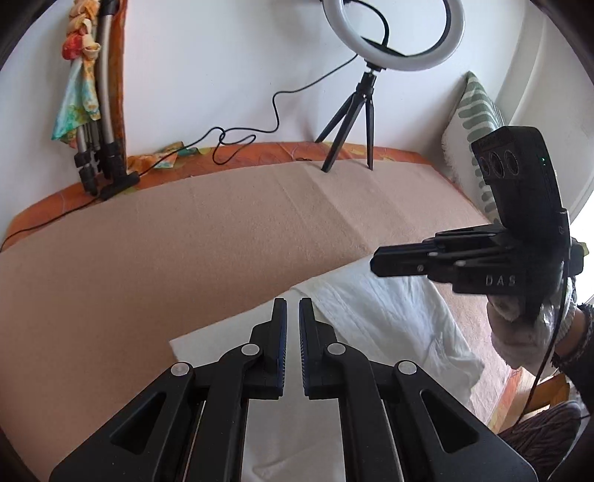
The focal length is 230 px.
I'd like the distance from the camera to the spot at pixel (395, 349).
Options: 172 millimeters | 88 millimeters | 45 millimeters
172 millimeters
Am I right that the spot at pixel (464, 310) is closer to the camera than the spot at pixel (322, 356), or not?
Options: No | Yes
No
Estimate, in the real 3D scene, the distance from the spot at pixel (378, 381) to the spot at pixel (371, 252).
Options: 232 millimeters | 120 millimeters
232 millimeters
